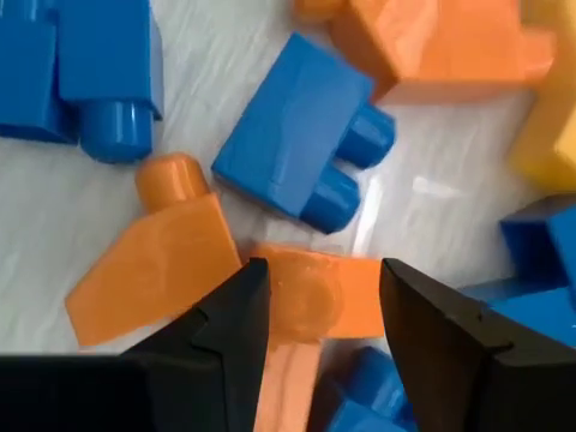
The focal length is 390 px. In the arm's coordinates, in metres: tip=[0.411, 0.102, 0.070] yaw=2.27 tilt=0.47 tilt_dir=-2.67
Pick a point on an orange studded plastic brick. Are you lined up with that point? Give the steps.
Orange studded plastic brick: pixel (306, 294)
Going straight down, the gripper lands at: (313, 279)
Error right in the picture ≈ -0.003 m
Error up in the picture ≈ -0.005 m
Picture right, in the arm's axes = (cos(yaw), sin(yaw)) = (cos(2.27), sin(2.27)) = (-0.644, 0.765)
Picture up, in the arm's axes = (-sin(yaw), cos(yaw)) = (-0.765, -0.644)
Move = error right × picture right + error up × picture up = -0.003 × (-0.644, 0.765) + (-0.005) × (-0.765, -0.644) = (0.006, 0.001) m
New position = tip + move = (0.411, 0.102) + (0.006, 0.001) = (0.417, 0.103) m
Length of the move = √(0.006² + 0.001²) = 0.006 m
Lined up (within 0.02 m)? 0.006 < 0.02, so yes
